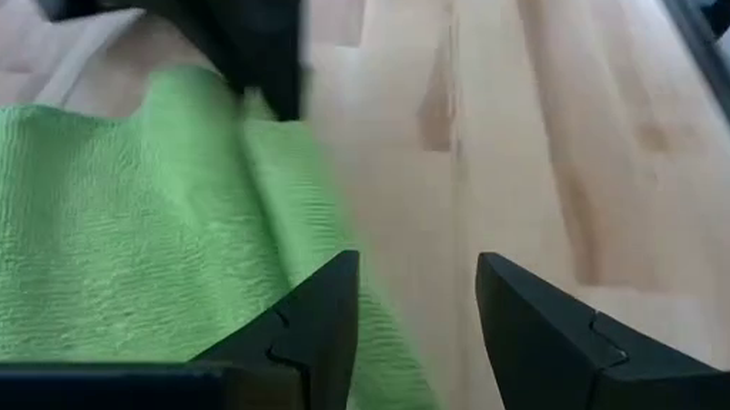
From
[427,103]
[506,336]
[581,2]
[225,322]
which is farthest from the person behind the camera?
[581,2]

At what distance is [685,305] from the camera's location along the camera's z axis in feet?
0.53

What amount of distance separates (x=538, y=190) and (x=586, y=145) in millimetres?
38

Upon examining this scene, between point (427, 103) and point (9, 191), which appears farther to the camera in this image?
point (427, 103)

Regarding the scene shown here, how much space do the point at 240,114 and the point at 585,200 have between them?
143mm

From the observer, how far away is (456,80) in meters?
0.22

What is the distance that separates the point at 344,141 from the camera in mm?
193

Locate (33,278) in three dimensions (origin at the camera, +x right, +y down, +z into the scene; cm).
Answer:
(-10.0, 2.2, 14.3)

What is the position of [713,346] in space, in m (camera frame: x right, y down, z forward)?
(0.121, 0.049, 0.155)

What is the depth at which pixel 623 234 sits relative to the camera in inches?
6.96

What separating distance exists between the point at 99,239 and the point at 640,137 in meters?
0.23

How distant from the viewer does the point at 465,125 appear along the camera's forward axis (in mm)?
201

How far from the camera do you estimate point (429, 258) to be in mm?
166

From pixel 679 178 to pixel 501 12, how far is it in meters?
0.13

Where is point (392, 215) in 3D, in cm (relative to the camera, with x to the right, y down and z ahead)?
(1.1, 0.4, 17.4)

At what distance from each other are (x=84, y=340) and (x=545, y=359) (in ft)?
0.42

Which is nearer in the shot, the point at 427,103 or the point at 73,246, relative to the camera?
the point at 73,246

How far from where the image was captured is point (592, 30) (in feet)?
0.81

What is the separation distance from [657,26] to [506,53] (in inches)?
4.07

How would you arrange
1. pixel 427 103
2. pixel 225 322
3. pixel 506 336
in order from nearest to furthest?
pixel 506 336 → pixel 225 322 → pixel 427 103

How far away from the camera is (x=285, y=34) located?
0.581ft

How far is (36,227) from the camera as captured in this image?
152 millimetres

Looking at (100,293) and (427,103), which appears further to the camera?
(427,103)
